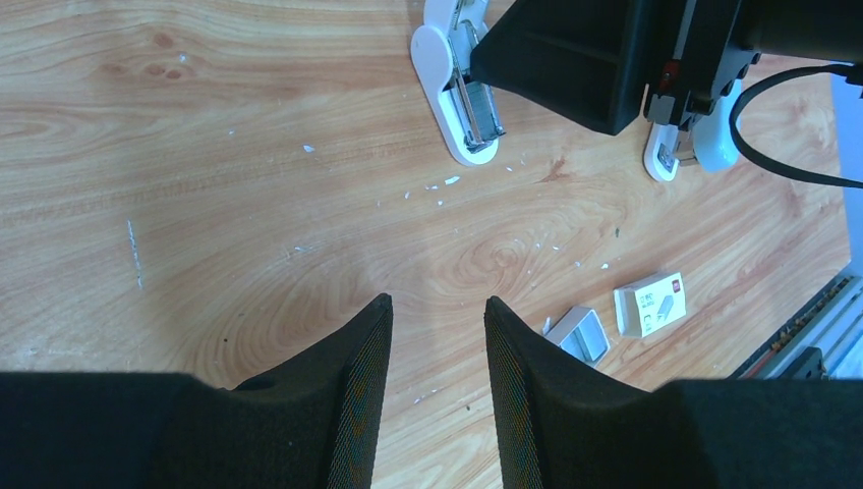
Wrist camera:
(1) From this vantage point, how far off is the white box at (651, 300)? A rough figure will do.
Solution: 28 cm
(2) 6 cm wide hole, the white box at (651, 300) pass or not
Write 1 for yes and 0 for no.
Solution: 1
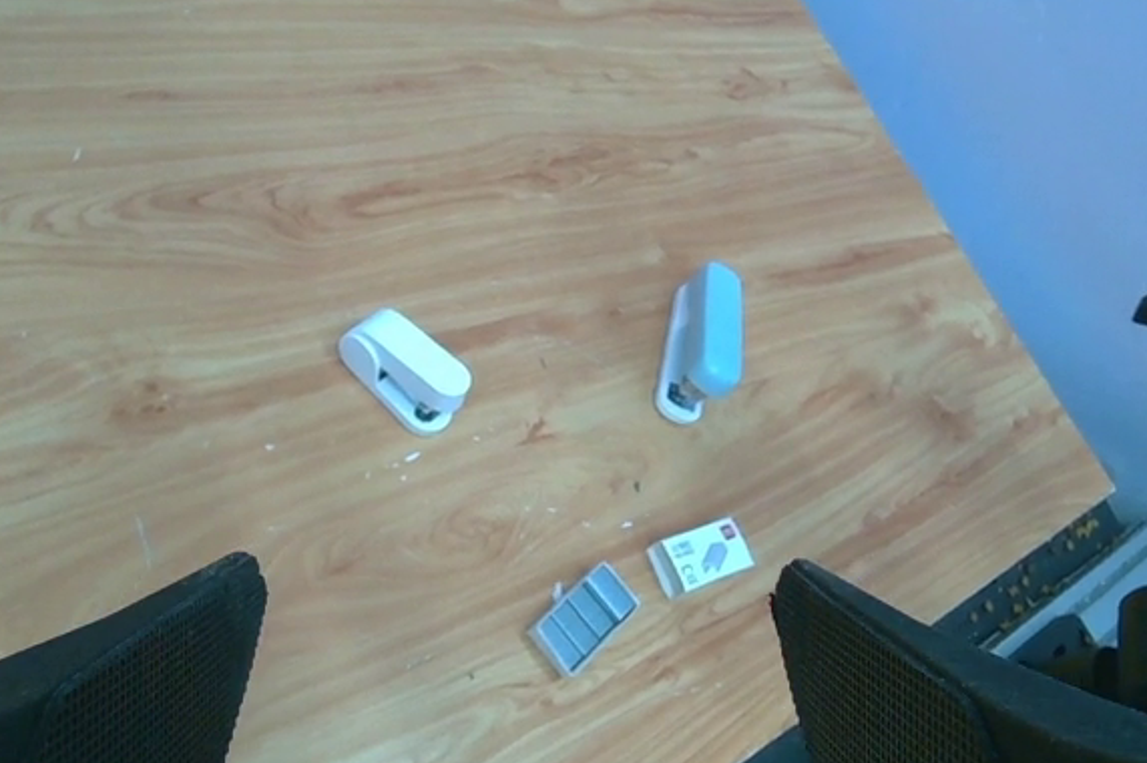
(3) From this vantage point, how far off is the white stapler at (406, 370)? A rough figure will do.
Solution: 41 cm
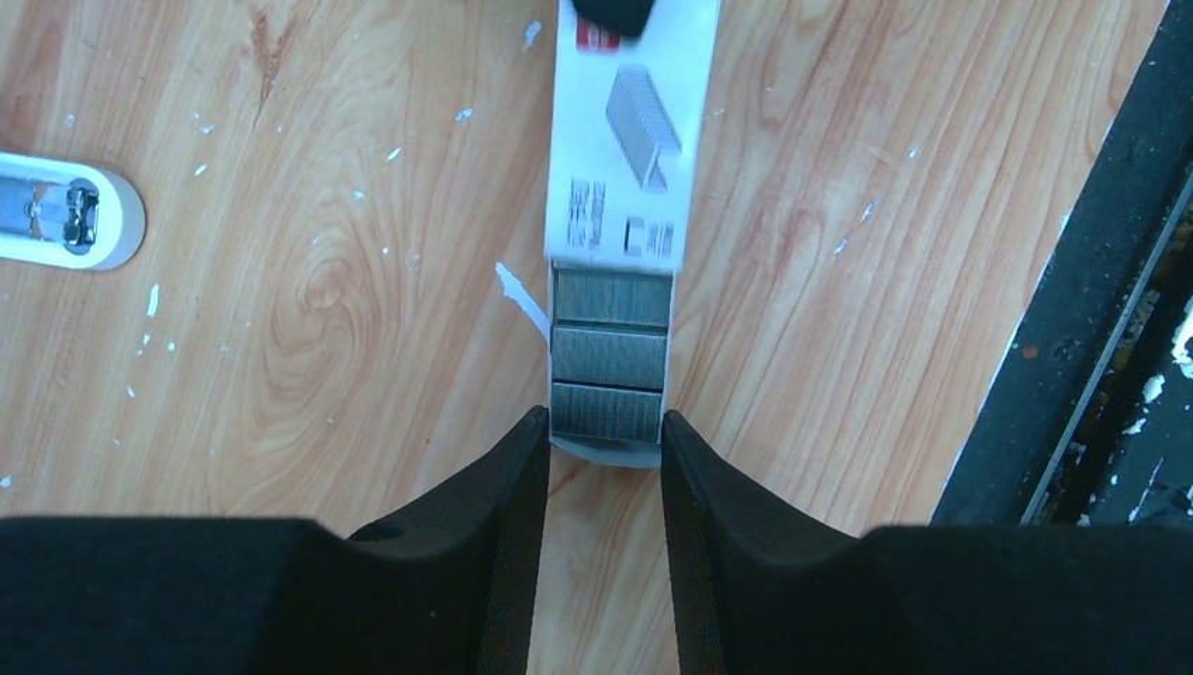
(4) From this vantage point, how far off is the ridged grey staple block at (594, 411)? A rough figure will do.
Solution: 14 cm
